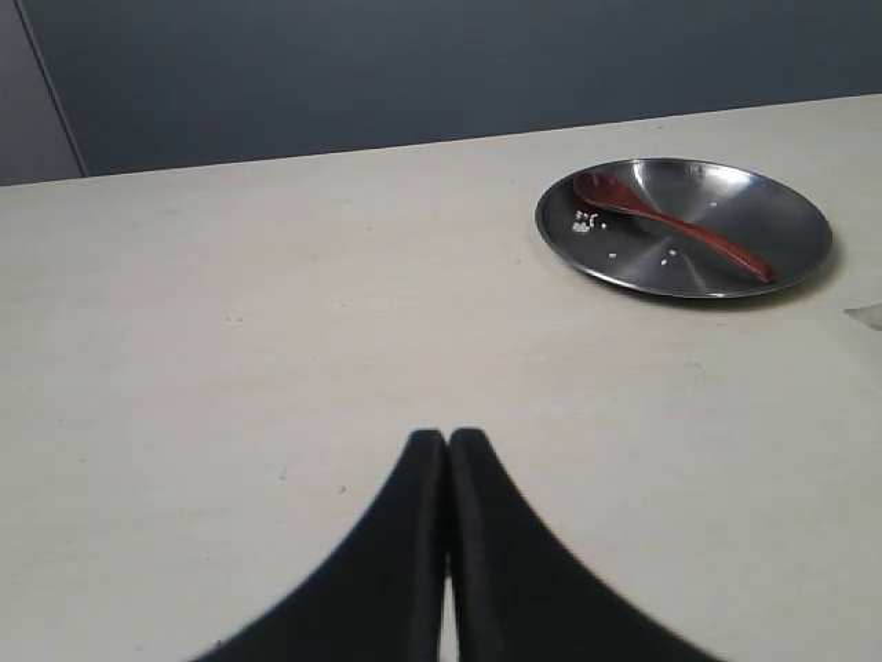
[request] left or right of the jaws: the spoon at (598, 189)
A. right B. left
[reply] A
[request] left or right of the jaws: the plate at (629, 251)
A. left B. right
[reply] B
[request] gripper pushed 500 millimetres where it points... still short of the spoon?
A. No B. Yes
[reply] A
[request] How far forward of the tool tip is the plate, along the tool axis?
A. 354 millimetres B. 712 millimetres
[reply] A
